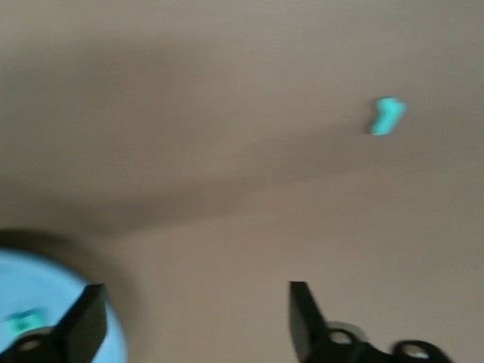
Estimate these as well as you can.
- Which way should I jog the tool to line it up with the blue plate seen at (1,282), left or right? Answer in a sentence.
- In this image, the blue plate seen at (1,282) sits on the gripper's left.
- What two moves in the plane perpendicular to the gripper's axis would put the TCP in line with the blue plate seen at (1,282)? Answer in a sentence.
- Aligning the claw with the blue plate seen at (1,282) in the gripper's frame takes 158 mm left and 43 mm down.
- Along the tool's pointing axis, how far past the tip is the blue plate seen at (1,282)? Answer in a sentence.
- Along where the gripper points, the separation between its tips and the blue plate seen at (1,282) is 111 mm.
